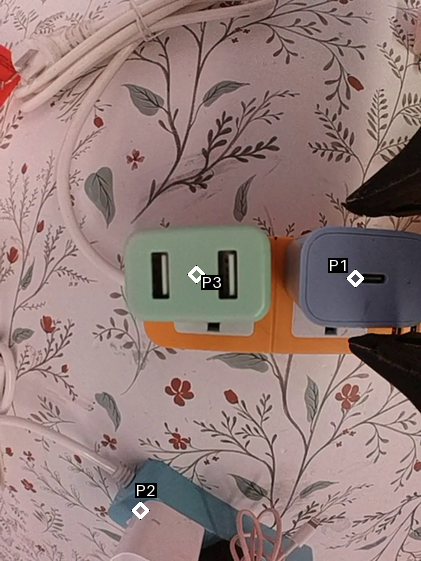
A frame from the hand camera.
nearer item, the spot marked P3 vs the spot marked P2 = spot marked P3
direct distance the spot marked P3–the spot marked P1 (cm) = 4.2
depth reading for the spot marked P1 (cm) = 7.3
